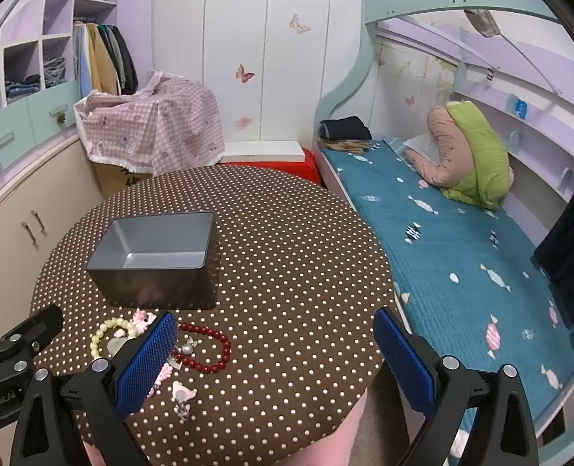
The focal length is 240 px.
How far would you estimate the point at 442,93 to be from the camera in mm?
1471

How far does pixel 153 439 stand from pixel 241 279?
8.40 inches

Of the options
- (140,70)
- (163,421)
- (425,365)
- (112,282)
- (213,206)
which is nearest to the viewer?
(425,365)

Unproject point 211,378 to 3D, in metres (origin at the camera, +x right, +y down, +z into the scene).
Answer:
(-0.070, 0.137, 0.193)

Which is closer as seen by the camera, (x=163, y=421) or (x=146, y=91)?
(x=163, y=421)

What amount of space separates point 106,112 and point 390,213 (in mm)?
1332

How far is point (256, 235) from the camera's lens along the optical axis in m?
0.362

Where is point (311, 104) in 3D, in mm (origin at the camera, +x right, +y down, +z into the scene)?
(182, -914, 1571)

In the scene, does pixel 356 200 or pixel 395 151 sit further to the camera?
pixel 395 151

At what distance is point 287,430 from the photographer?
0.160 m

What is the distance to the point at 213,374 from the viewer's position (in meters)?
0.197

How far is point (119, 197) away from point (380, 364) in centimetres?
55.6

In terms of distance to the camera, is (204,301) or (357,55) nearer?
(204,301)

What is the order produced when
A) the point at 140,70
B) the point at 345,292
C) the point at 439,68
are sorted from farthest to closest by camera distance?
1. the point at 439,68
2. the point at 140,70
3. the point at 345,292

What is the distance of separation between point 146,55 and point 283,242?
169.5 centimetres

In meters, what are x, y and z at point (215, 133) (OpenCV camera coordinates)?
(-0.439, -0.632, 1.409)

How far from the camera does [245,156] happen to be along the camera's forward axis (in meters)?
1.462

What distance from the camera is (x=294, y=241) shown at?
0.354m

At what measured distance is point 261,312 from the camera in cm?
25.9

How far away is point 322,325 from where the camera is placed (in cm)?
24.9

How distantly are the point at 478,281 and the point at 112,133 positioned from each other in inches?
63.18

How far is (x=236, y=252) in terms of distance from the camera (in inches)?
13.00

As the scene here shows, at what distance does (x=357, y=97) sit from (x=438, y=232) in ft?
3.808
